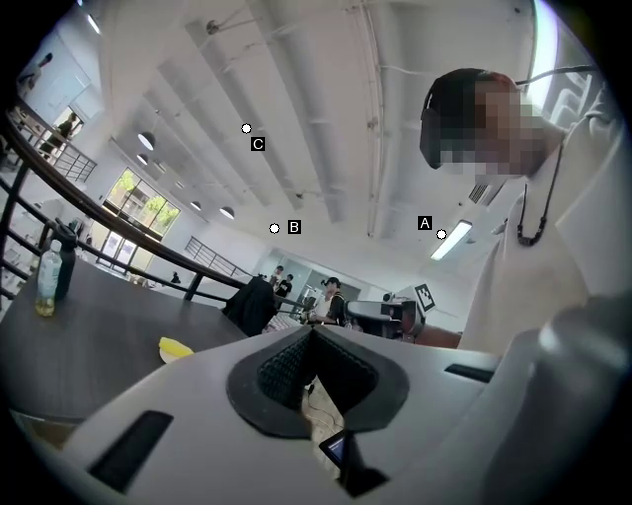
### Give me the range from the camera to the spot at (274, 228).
5.4 metres

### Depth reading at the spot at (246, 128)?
2.8 metres

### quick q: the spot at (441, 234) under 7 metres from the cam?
yes

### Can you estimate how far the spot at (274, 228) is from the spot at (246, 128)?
3.3 metres

